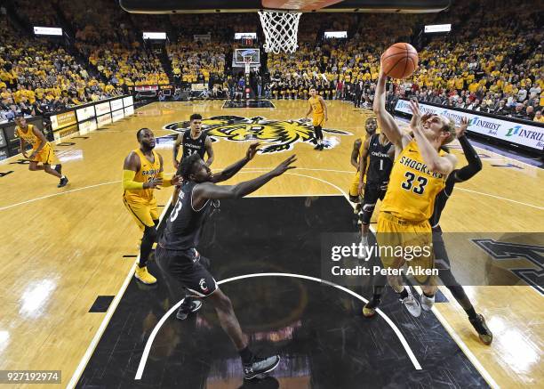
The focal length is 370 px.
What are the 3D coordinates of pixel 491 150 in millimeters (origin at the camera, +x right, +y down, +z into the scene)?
(6806, -1353, 11594)

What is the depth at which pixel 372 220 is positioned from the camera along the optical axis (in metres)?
6.57

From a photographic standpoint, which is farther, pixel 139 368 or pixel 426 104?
pixel 426 104

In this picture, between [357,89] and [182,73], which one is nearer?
[357,89]

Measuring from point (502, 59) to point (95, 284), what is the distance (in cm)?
2367

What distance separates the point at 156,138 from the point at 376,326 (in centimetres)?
1145

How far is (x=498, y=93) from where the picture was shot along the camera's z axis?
52.5 feet

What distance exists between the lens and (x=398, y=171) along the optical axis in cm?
338

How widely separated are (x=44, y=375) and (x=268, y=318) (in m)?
2.11

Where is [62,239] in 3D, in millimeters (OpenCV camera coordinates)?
(-3343, 710, 5961)

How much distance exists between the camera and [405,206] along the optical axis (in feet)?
11.0

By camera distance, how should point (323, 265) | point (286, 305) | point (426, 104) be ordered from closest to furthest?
point (286, 305)
point (323, 265)
point (426, 104)

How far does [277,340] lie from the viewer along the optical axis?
12.1 ft

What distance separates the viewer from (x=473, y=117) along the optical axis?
1362 cm

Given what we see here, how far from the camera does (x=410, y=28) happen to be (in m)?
31.3

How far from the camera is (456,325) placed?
3916 millimetres

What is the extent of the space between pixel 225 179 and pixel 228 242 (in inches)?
83.2

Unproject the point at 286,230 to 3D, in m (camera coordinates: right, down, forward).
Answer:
(0.24, 0.58, 6.12)

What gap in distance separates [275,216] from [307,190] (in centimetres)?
167

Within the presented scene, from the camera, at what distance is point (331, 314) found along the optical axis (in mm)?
4055

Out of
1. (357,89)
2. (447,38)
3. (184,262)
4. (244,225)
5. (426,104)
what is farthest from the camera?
(447,38)

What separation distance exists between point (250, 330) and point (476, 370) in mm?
2108

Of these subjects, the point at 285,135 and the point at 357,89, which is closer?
the point at 285,135
